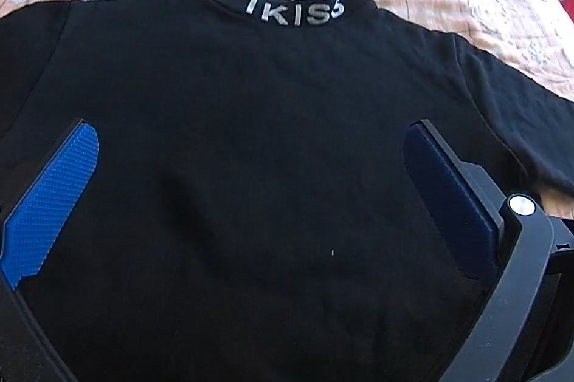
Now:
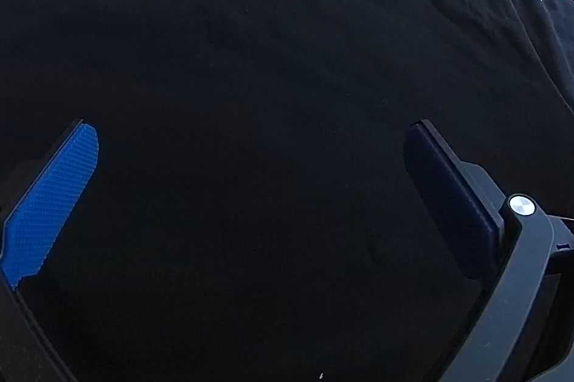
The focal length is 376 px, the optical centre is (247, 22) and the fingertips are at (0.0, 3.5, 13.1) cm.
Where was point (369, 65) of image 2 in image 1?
[362, 90]
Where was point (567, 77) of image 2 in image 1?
[493, 114]
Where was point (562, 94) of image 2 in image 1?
[488, 125]
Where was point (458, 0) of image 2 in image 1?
[420, 60]
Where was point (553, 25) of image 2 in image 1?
[487, 81]
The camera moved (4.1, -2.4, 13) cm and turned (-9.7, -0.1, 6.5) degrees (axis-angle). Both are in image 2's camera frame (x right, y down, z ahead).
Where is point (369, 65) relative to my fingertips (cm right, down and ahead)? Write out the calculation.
In image 1: (362, 90)
Lens distortion: small
Corrected for the turn = (362, 90) rotated by (9.7, 0.1, -6.5) degrees = (365, 13)
Parallax in y = 13 - 65 = -52 px
Pixels from centre = 13 - 22 = -9 px
Depth = (focal length * move down - pixels from centre * move ahead) / parallax = (376 * (-2.4) - (-9) * 13) / (-52) = (-902.4 - (-117)) / (-52) = -785.4 / (-52) = 15.1 cm
Right of the camera ≈ 5.1 cm
Down from the camera ≈ 1.8 cm
From the fingertips = (right, down, depth) - fingertips = (5.1, 1.8, 15.1) - (0.0, 3.5, 13.1) = (5.1, -1.7, 2.0) cm
Is that point where the fingertips would close? no
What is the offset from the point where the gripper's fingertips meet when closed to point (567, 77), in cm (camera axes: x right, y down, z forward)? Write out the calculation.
In image 1: (493, 114)
Lens distortion: too large to triangulate
Estimated depth ≈ 16.2 cm
Right of the camera ≈ 19.1 cm
Down from the camera ≈ 3.3 cm
From the fingertips = (right, down, depth) - fingertips = (19.1, 3.3, 16.2) - (0.0, 3.5, 13.1) = (19.1, -0.2, 3.1) cm
Is that point where the fingertips would close? no
